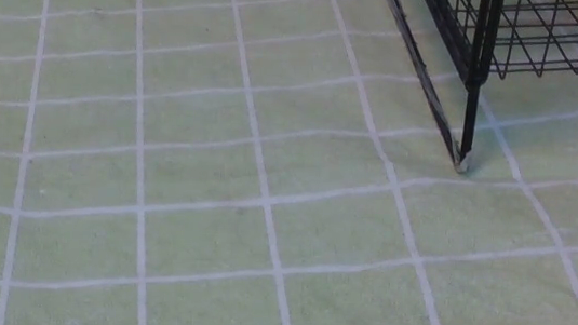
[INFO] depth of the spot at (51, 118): 41.4cm
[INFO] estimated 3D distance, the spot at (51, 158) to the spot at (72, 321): 9.6cm
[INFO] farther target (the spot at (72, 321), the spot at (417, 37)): The spot at (417, 37)
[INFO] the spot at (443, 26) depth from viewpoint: 41.5cm
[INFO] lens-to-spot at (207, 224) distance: 36.0cm
